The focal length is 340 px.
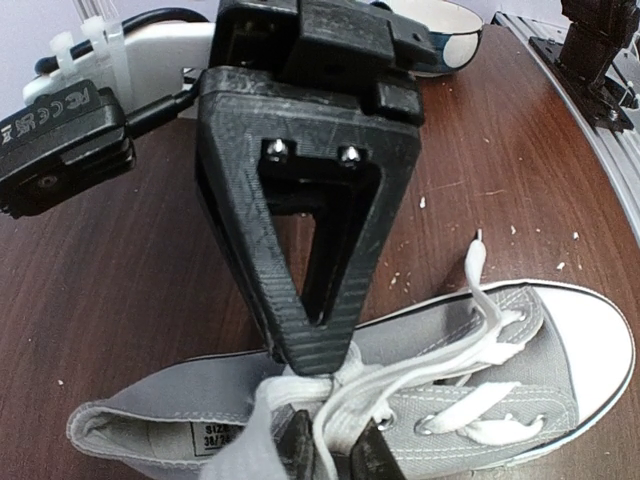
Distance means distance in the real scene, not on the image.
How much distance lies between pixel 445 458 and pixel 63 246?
298mm

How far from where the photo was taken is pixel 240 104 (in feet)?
0.25

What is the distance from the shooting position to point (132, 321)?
184 millimetres

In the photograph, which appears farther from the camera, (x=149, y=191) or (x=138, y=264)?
(x=149, y=191)

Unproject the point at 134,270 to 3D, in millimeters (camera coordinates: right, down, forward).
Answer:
(-132, 14, 204)

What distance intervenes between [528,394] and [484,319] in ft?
0.13

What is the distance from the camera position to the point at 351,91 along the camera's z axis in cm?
8.9

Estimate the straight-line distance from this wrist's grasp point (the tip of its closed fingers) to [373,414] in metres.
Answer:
0.01

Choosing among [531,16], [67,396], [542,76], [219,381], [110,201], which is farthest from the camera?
[531,16]

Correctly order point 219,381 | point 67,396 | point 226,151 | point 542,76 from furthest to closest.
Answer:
point 542,76, point 67,396, point 219,381, point 226,151

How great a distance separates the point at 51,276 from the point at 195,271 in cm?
13.8

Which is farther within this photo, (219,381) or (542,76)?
(542,76)

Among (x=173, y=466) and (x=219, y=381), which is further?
(x=219, y=381)

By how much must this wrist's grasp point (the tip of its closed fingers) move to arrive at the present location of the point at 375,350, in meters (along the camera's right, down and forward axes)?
(0.020, -0.009, 0.050)

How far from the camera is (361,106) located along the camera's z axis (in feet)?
0.31

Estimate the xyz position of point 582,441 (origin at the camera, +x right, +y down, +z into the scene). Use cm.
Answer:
(14.0, 10.6, 12.8)

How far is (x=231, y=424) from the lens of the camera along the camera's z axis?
0.11 meters

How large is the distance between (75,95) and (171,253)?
0.15 meters

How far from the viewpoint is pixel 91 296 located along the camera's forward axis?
0.20 meters

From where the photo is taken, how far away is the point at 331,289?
98 mm

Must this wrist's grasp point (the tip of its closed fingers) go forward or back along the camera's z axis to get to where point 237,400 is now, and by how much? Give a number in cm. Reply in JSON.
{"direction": "forward", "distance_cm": 3.2}

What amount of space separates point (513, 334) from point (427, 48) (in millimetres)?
115

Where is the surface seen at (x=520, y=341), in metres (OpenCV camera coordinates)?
(0.080, 0.038, 0.122)

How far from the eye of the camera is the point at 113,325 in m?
0.18

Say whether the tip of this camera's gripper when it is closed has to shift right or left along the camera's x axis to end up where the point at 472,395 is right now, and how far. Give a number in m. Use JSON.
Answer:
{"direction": "right", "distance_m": 0.048}

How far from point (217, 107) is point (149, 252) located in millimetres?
172

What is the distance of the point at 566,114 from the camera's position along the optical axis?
0.883 ft
